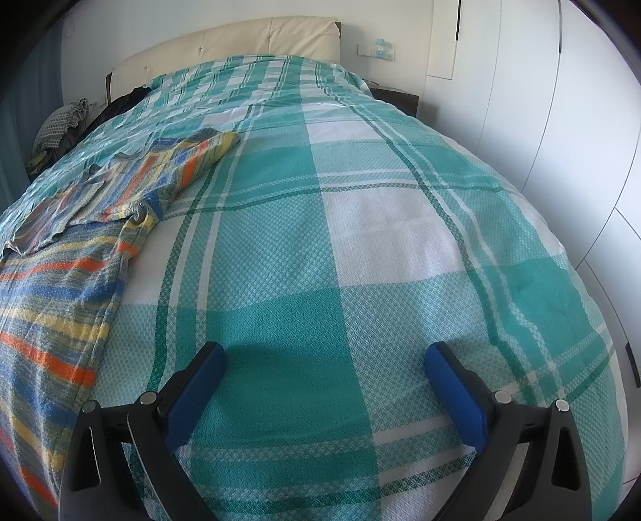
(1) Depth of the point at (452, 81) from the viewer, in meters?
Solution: Looks like 0.970 meters.
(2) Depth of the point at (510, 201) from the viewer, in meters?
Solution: Looks like 0.168 meters.
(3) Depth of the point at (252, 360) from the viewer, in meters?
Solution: Looks like 0.089 meters.
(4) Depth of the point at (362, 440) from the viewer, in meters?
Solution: Looks like 0.067 meters.
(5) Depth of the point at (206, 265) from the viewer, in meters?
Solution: Looks like 0.119 meters.
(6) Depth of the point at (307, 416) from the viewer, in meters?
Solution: Looks like 0.073 meters.
